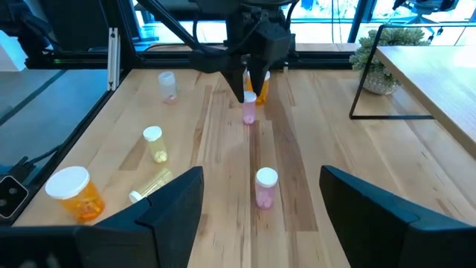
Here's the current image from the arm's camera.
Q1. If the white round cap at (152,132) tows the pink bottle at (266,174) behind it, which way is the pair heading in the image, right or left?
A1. left

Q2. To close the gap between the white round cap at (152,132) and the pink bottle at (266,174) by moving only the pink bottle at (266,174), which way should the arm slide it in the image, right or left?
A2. left

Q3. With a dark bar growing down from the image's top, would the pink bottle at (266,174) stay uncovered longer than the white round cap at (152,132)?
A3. yes

